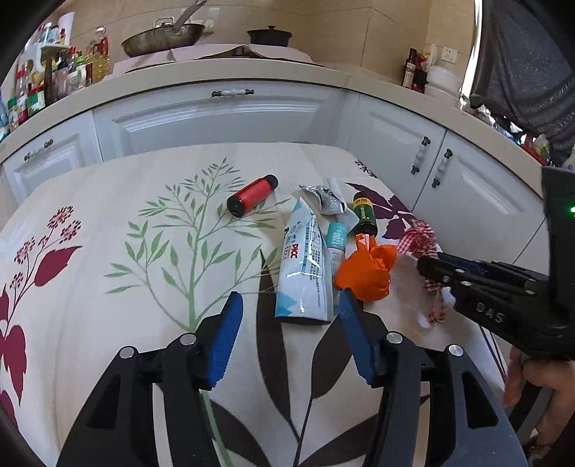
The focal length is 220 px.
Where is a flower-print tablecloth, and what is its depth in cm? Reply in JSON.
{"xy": [107, 223], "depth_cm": 18.8}
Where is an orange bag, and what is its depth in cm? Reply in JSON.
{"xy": [366, 269], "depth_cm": 14.9}
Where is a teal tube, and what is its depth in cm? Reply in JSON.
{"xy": [336, 240], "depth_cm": 19.3}
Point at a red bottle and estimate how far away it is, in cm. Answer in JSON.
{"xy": [251, 195], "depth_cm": 21.8}
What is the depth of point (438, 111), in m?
0.39
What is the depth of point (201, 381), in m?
0.06
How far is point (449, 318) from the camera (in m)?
0.15
